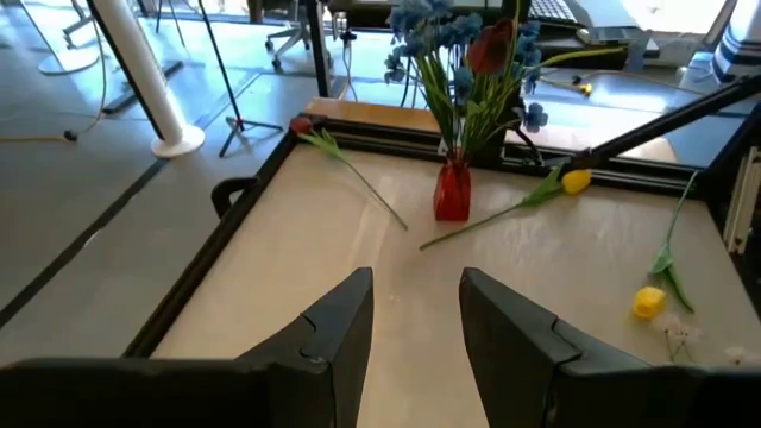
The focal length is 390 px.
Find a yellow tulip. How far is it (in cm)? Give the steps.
Location: (651, 296)
Edge pixels: (649, 287), (649, 318)
Size in pixels = 318 − 287 = 31 px
Actual size ≈ 3.8 cm
Depth = focal length × actual size / size in pixels = 390 × 3.8 / 31 = 47.8 cm
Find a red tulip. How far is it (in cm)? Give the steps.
Location: (488, 51)
Edge pixels: (473, 42), (508, 50)
Size in pixels = √((508 − 473)² + (50 − 42)²) = 36 px
Actual size ≈ 3.1 cm
Depth = focal length × actual size / size in pixels = 390 × 3.1 / 36 = 33.6 cm
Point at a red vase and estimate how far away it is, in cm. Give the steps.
Location: (453, 184)
Edge pixels: (435, 190), (470, 190)
Size in pixels = 470 − 435 = 35 px
Actual size ≈ 5.0 cm
Depth = focal length × actual size / size in pixels = 390 × 5.0 / 35 = 55.7 cm
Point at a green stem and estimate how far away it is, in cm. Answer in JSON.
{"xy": [347, 164], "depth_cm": 71.0}
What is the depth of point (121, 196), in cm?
183.9
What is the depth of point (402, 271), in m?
0.542
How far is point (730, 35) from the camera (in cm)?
246.6
